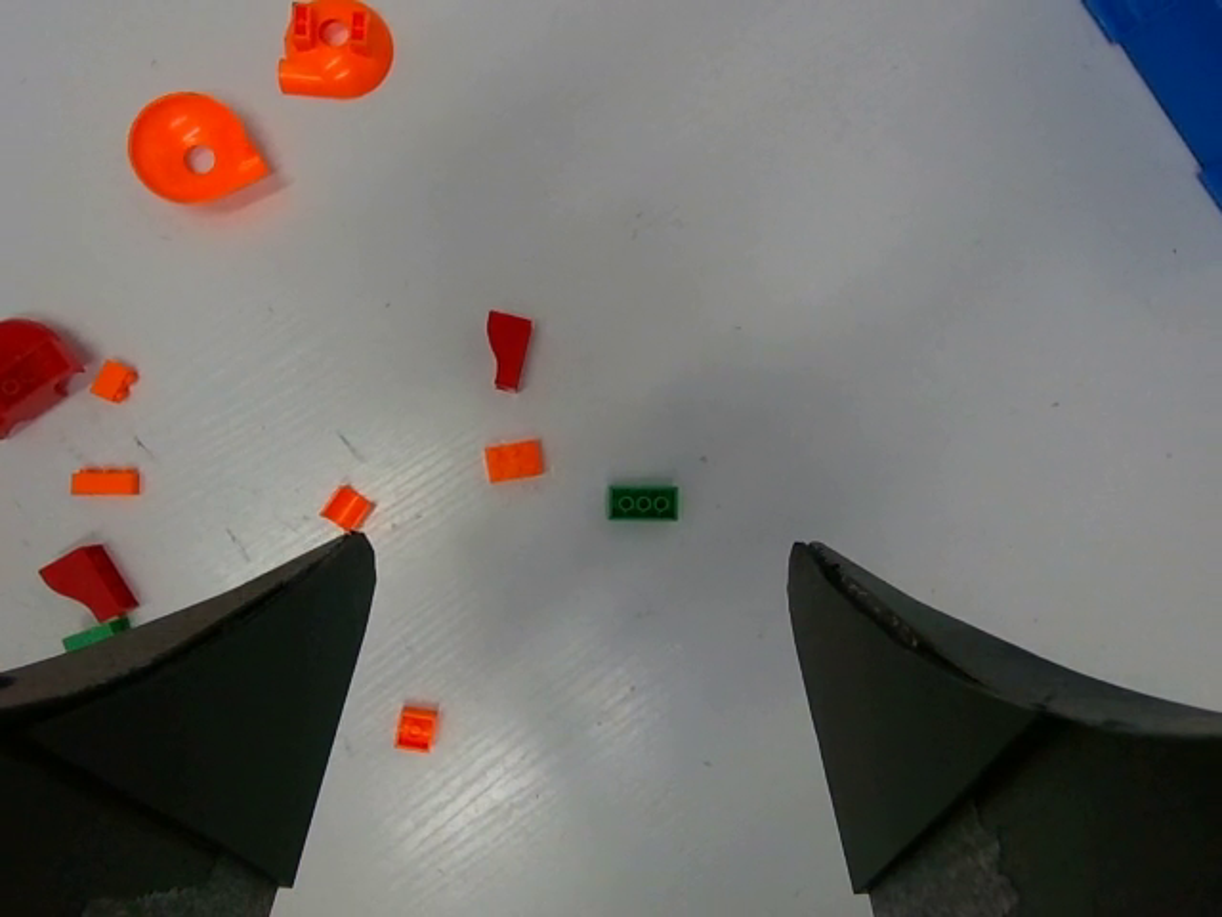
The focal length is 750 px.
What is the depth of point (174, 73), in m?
0.329
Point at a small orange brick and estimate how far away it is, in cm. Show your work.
Pixel: (516, 459)
Edge pixels: (488, 465), (543, 457)
Apparent size = √((543 - 488)² + (465 - 457)²) = 56 px
Physical size ≈ 2.5 cm
Distance = focal length × physical size / apparent size = 750 × 2.5 / 56 = 33.5 cm
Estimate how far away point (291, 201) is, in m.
0.333
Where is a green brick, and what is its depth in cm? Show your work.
Pixel: (631, 505)
Edge pixels: (608, 503), (678, 503)
Apparent size = 678 - 608 = 70 px
Physical size ≈ 3.2 cm
Distance = focal length × physical size / apparent size = 750 × 3.2 / 70 = 34.3 cm
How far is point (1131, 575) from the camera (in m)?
0.377
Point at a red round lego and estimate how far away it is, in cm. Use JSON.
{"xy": [41, 363], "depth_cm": 30.1}
